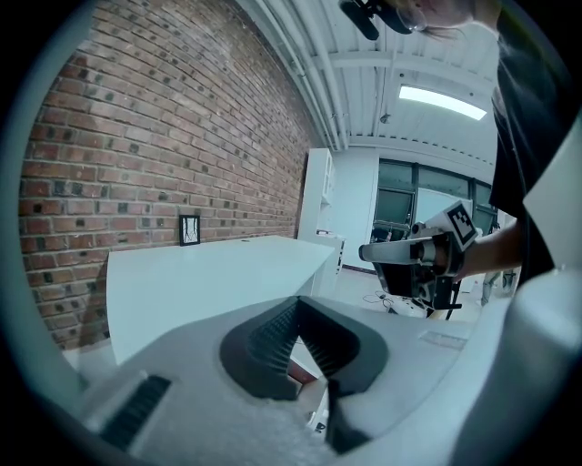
**Question:** Which one is farther, camera-wise: the point at [288, 137] or the point at [391, 201]?
**Answer:** the point at [391, 201]

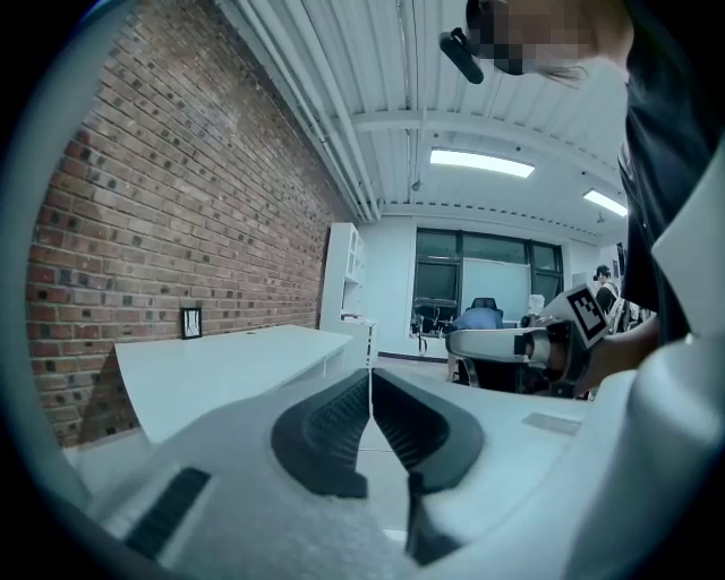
**Question:** Which one is farther, camera-wise: the point at [282, 206] or the point at [423, 369]?
**Answer:** the point at [423, 369]

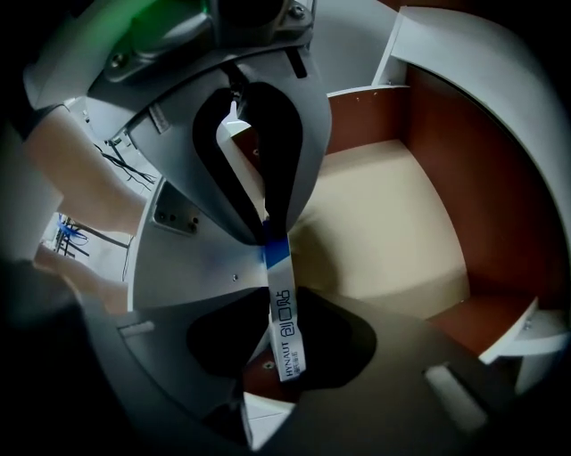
**Question:** Which one is farther, camera-wise: the point at [358, 265] or the point at [254, 166]?
**Answer:** the point at [254, 166]

